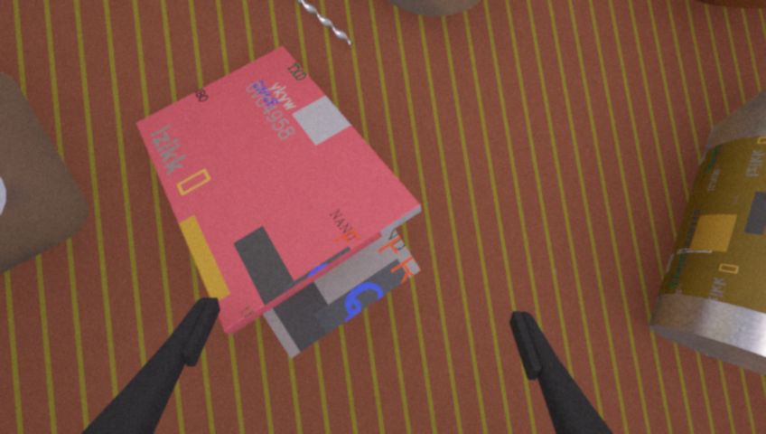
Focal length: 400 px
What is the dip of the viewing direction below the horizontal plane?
About 80 deg
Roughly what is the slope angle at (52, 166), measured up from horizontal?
About 90 deg
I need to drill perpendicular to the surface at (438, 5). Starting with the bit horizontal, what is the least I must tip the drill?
About 0 deg
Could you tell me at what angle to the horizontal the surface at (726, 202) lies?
About 76 deg
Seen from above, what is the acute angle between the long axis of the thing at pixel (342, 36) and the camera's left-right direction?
About 39 deg
